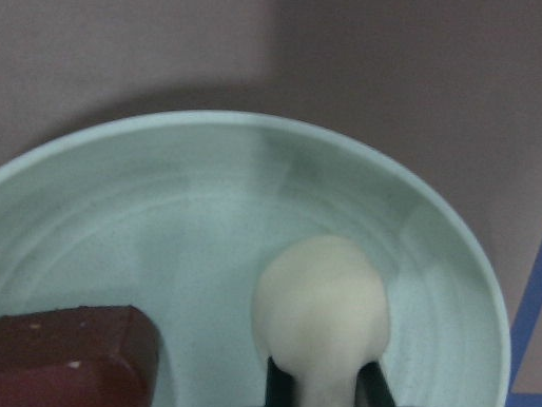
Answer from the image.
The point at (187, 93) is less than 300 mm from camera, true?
Yes
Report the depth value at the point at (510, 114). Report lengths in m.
Approx. 0.16 m
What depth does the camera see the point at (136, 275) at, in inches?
Approx. 6 in
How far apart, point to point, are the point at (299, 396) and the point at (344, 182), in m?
Approx. 0.06 m
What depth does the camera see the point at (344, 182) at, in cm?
Approx. 15 cm
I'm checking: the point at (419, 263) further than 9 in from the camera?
No
